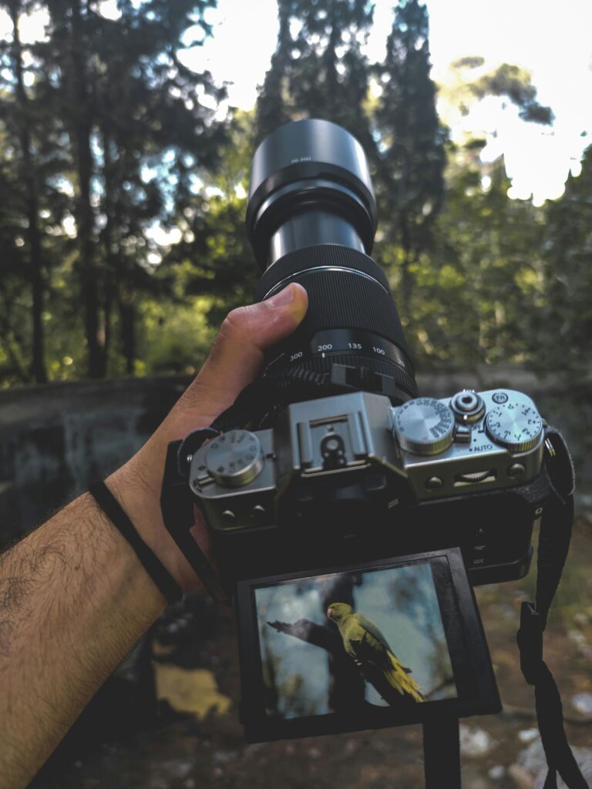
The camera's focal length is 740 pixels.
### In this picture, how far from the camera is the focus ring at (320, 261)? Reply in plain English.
Around 37.6 centimeters.

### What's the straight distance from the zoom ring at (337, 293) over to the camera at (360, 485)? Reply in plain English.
They're about 11.8 centimeters apart.

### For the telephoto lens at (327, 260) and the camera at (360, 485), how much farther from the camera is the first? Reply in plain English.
By about 10.2 centimeters.

